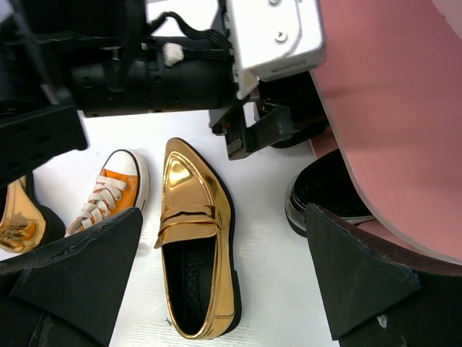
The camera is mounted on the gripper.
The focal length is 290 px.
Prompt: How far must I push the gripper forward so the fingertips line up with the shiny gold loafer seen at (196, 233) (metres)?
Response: 0.090 metres.

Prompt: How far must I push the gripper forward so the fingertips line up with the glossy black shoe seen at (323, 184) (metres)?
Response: 0.109 metres.

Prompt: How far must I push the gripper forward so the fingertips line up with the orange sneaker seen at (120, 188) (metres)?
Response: 0.186 metres.

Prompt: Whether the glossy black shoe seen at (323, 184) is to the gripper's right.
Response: Yes.

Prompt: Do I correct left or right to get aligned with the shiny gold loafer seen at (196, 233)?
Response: Left.

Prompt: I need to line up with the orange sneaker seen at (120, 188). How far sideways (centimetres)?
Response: Left 16.5 centimetres.

